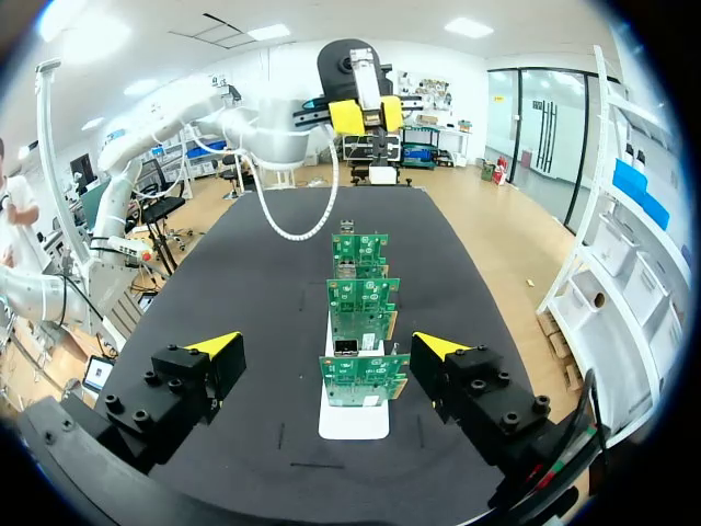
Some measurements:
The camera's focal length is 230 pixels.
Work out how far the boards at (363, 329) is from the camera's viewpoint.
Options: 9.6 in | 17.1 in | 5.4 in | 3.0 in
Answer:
9.6 in
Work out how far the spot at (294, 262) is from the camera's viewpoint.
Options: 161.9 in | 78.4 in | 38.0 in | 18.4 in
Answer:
18.4 in
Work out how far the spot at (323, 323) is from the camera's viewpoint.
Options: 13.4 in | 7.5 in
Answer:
13.4 in
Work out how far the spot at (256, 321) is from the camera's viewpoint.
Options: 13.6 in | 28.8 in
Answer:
13.6 in
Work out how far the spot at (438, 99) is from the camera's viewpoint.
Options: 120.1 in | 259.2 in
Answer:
120.1 in
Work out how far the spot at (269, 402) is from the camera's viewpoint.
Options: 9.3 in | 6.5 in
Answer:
9.3 in
